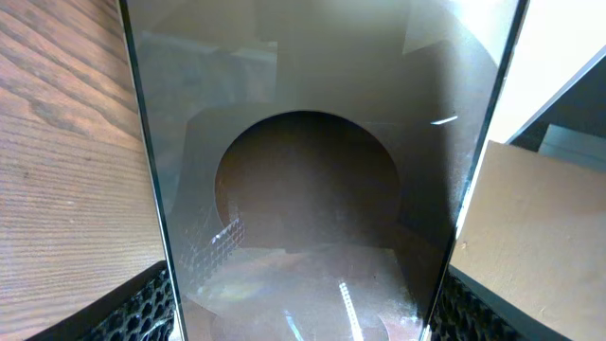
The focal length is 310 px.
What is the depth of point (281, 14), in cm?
6.7
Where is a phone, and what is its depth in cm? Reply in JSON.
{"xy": [316, 100], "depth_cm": 7.4}
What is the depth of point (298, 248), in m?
0.091
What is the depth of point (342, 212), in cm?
8.6
